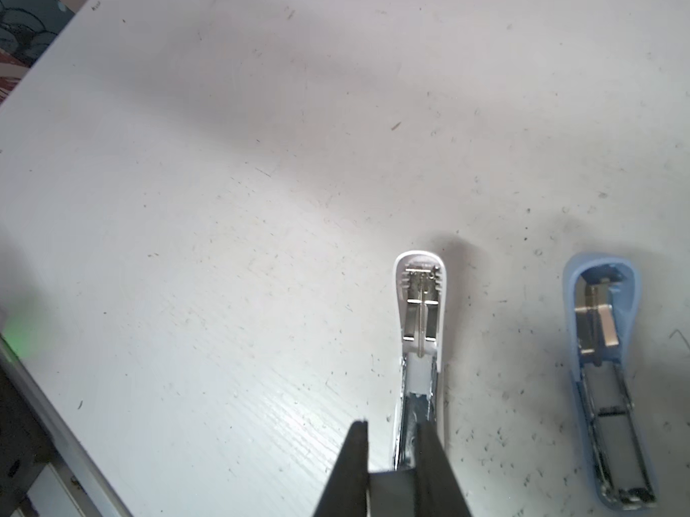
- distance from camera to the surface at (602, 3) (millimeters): 202
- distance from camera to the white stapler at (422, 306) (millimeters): 183
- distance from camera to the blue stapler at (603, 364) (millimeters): 143
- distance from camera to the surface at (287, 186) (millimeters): 255
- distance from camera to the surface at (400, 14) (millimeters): 260
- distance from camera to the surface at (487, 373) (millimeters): 175
